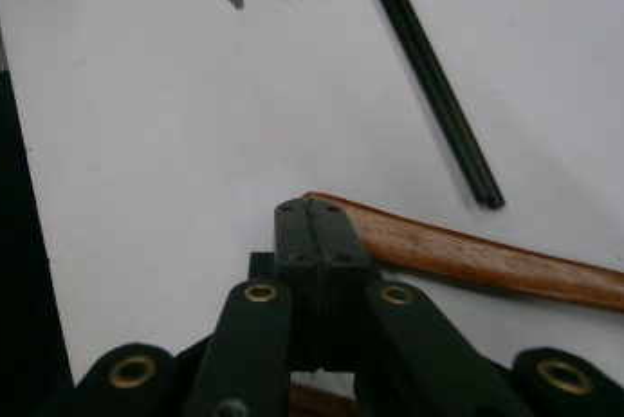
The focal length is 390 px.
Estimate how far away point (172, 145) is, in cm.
14.4
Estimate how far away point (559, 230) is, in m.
0.109
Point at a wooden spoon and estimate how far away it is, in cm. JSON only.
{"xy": [498, 259], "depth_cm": 10.3}
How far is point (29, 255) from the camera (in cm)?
24.1
